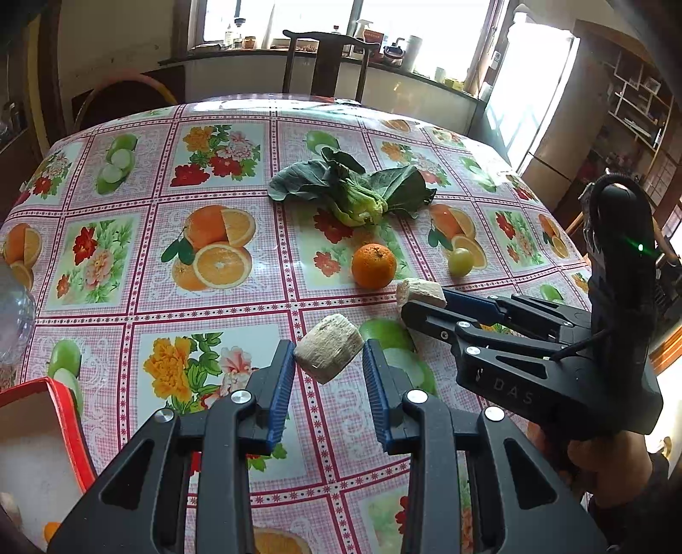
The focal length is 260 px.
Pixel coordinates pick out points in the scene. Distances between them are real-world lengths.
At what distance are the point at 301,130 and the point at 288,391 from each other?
0.972ft

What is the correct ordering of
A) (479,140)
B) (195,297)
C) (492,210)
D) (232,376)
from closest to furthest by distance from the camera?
(232,376) → (195,297) → (492,210) → (479,140)

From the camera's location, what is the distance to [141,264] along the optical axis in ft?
0.578

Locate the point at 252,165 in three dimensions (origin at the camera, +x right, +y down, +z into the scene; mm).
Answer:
(-79, -119, 249)

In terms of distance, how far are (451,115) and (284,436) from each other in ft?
5.972

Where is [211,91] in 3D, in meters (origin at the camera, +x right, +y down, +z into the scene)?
(-0.612, -0.988, 1.018)

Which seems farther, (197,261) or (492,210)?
(492,210)

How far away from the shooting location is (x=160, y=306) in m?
0.161

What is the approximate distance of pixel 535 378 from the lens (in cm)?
7.5

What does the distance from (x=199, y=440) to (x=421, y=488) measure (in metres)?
0.064

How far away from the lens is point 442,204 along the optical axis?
28.4cm

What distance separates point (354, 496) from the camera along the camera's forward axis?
11.1 centimetres

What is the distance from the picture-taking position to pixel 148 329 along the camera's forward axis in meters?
0.149

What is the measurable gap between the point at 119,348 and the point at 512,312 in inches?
10.82

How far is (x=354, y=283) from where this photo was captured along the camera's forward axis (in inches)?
8.04

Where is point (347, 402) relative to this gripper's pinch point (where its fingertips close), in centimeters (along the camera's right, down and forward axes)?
(1.2, 4.0, 1.7)

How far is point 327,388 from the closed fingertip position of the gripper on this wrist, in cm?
3.8

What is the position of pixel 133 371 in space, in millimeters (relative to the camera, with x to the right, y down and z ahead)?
(-127, 60, 129)

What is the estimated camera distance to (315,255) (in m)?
0.214

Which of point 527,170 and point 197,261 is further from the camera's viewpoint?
point 527,170

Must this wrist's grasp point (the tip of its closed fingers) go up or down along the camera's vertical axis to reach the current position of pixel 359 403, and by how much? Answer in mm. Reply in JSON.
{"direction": "down", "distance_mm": 42}

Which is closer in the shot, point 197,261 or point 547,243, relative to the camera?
point 197,261

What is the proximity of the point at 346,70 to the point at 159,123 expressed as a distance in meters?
1.199

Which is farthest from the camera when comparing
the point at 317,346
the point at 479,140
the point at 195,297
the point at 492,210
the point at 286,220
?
the point at 479,140

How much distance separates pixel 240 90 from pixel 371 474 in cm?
151.0

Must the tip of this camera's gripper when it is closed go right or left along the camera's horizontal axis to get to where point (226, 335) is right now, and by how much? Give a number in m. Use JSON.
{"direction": "left", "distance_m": 0.066}

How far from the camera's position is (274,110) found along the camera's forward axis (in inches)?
11.17
